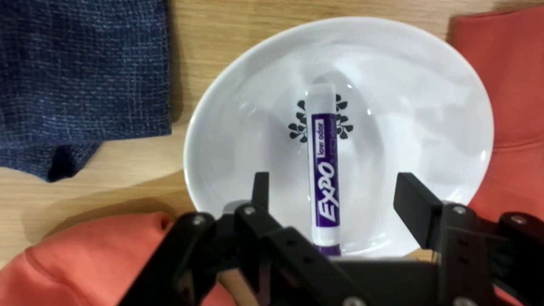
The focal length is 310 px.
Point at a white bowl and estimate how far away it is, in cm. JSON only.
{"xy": [416, 121], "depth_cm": 17.2}
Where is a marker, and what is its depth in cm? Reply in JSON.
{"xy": [320, 94], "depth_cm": 18.0}
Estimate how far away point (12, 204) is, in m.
0.24
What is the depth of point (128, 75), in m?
0.18
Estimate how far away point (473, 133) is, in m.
0.15
